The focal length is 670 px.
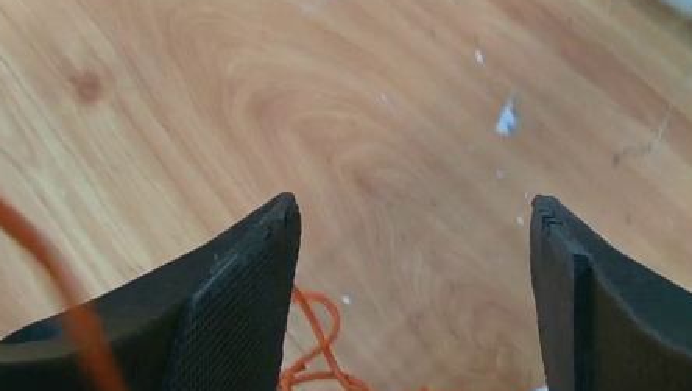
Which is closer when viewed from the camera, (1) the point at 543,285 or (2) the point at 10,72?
(1) the point at 543,285

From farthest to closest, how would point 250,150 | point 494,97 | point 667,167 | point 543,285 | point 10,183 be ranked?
1. point 10,183
2. point 250,150
3. point 494,97
4. point 667,167
5. point 543,285

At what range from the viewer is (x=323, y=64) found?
0.27 meters

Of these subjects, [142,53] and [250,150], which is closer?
[250,150]

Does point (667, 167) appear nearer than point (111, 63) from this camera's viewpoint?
Yes

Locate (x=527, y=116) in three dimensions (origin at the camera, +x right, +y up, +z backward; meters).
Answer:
(0.067, 0.029, -0.240)

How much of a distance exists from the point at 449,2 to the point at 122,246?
0.514 ft

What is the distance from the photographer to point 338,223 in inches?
9.79

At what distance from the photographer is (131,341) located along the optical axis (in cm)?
7.6

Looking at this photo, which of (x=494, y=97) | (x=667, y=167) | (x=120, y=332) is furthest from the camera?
(x=494, y=97)

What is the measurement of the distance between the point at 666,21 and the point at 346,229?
0.14 meters

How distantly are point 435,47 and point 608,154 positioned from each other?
7.8 centimetres

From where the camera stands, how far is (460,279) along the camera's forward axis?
0.761 feet

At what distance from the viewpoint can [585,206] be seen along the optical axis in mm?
227

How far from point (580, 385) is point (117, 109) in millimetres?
235

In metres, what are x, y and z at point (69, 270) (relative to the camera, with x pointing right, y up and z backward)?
(-0.102, -0.027, -0.271)

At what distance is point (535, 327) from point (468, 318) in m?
0.02

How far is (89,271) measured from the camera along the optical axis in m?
0.27

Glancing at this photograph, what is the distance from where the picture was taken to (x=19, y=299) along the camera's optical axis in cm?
27.3

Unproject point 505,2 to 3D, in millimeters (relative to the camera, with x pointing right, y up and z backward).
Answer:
(63, 76, -254)

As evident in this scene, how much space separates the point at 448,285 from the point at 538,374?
0.135 ft

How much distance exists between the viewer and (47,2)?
30.9 centimetres

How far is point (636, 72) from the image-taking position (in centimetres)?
23.3
